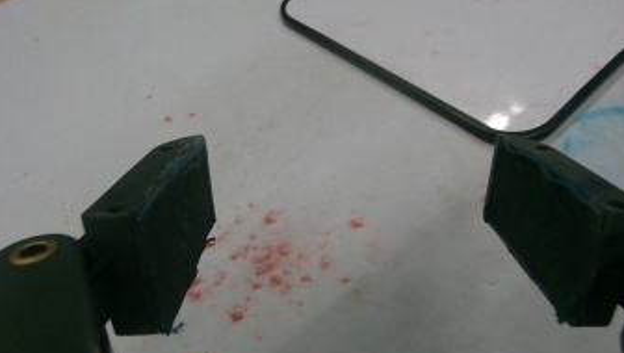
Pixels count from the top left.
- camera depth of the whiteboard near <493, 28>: 18.2 cm
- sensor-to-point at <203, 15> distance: 24.9 cm
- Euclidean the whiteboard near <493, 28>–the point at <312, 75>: 8.5 cm
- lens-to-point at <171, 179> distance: 8.7 cm
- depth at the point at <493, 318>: 11.6 cm
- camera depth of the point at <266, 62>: 20.9 cm
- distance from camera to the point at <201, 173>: 10.3 cm
